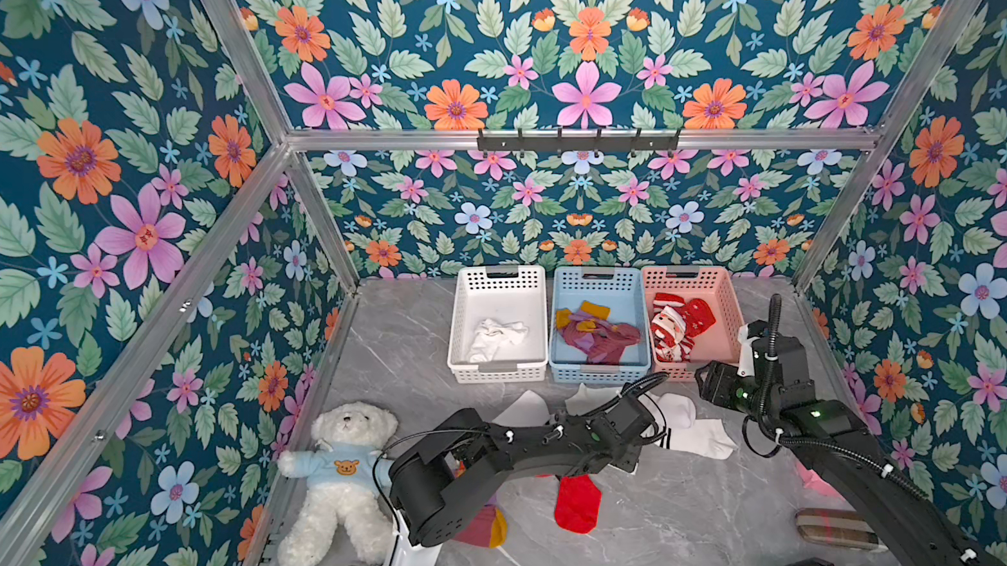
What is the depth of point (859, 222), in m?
1.047
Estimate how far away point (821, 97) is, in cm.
90.0
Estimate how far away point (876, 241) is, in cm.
99.2
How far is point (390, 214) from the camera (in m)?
1.098
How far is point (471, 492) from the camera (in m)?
0.486
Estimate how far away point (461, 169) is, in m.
1.016
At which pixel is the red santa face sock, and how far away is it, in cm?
(699, 316), 113.6 cm
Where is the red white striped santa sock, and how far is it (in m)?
(672, 342), 1.008 m
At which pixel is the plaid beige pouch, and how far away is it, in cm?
(815, 525), 80.9 cm
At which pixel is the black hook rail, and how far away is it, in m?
(520, 145), 0.934 m
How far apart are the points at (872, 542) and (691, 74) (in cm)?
87.7
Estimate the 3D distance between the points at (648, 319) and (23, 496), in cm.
95.4
